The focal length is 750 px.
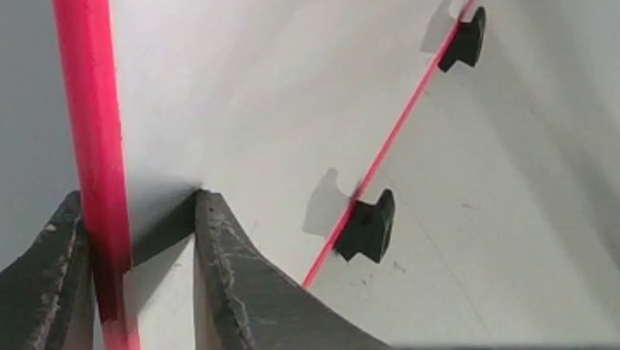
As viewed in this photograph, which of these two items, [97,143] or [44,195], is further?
[44,195]

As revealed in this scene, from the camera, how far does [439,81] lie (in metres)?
0.43

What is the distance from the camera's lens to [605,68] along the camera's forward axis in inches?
23.27

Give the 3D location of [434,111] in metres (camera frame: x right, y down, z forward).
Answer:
(0.064, -0.035, 0.416)

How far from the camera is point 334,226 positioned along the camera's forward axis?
0.966 ft

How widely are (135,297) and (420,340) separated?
23.4 centimetres

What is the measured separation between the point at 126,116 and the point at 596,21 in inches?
22.11

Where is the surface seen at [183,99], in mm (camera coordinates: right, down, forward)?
(-22, -13, 128)

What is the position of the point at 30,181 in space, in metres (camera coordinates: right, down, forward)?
(-0.093, 0.003, 0.235)

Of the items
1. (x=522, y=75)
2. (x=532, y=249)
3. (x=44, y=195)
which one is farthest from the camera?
(x=522, y=75)

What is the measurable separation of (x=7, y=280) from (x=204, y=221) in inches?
1.45

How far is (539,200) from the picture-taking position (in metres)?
0.46

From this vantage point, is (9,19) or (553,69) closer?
(9,19)

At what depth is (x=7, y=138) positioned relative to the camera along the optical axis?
233 mm

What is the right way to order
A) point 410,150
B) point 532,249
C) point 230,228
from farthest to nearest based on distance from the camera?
point 532,249, point 410,150, point 230,228

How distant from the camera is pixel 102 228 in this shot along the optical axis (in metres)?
0.12

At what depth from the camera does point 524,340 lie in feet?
1.35

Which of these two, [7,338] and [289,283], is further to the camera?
[289,283]

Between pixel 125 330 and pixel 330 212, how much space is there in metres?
0.15

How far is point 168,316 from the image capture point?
0.16 meters

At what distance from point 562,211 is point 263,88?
0.35m

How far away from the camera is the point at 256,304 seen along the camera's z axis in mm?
90

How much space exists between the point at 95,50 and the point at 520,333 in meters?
0.35
